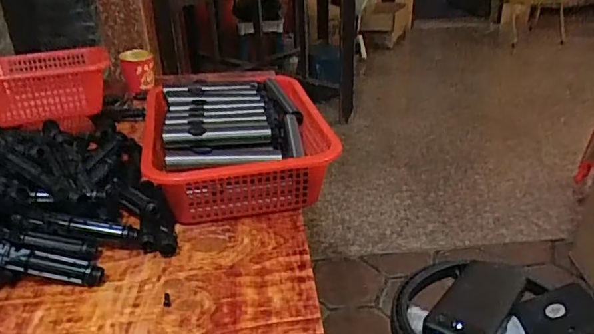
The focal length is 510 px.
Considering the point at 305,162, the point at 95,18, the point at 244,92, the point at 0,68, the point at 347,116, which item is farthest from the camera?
the point at 347,116

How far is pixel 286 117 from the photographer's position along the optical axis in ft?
2.449

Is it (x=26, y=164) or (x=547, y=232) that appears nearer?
(x=26, y=164)

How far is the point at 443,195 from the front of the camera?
6.099 ft

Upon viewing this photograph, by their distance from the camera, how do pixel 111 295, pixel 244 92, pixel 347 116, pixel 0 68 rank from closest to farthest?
pixel 111 295 → pixel 244 92 → pixel 0 68 → pixel 347 116

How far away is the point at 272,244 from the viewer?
2.041 feet

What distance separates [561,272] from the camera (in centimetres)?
143.7

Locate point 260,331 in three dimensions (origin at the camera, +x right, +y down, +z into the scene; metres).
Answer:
(-0.036, 0.162, 0.501)

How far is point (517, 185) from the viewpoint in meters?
1.949

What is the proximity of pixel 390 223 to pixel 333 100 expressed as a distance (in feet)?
3.432

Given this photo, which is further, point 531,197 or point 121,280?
point 531,197

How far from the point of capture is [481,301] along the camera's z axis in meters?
0.593

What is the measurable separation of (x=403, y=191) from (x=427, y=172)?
14.0cm

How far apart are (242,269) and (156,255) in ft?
0.351

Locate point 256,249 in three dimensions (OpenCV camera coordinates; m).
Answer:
(-0.049, 0.099, 0.611)

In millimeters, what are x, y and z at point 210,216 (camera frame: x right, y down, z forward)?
(-110, 64, 650)

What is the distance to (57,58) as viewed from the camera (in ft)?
3.518

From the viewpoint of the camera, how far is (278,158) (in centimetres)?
62.1

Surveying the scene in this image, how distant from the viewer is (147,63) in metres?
1.025

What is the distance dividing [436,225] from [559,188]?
0.569 meters

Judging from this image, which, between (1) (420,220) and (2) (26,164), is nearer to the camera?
(2) (26,164)

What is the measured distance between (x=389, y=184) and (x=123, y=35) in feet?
3.823

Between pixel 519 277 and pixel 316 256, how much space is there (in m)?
0.976
